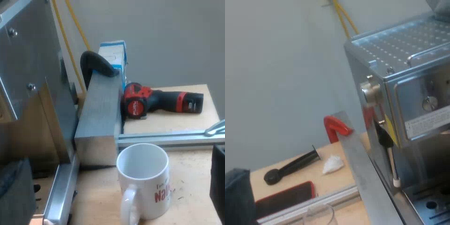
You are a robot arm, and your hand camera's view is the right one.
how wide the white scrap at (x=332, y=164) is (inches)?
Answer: 1.4
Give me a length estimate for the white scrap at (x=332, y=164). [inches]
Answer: 2.1
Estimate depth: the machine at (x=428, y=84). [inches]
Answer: 13.2
